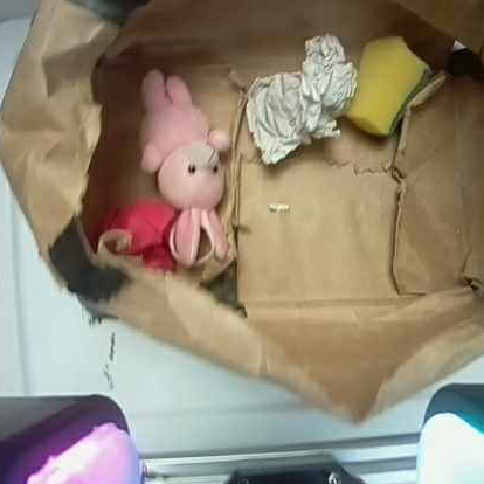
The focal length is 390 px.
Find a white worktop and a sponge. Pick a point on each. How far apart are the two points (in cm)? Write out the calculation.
White worktop: pixel (40, 339), depth ~ 24.6 cm
Sponge: pixel (384, 87), depth ~ 22.7 cm
Difference across the image ~ 26.7 cm
Depth difference = 24.6 - 22.7 = 1.9 cm
Straight-line distance = sqrt(difference across the image**2 + depth difference**2) = sqrt(26.7**2 + 1.9**2) = 26.8 cm
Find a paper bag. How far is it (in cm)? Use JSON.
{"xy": [379, 360], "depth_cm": 15.1}
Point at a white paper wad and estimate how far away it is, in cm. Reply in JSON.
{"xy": [297, 98], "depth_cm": 21.0}
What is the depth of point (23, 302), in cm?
24.4
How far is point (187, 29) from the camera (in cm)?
23.3
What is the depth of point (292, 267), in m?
0.252
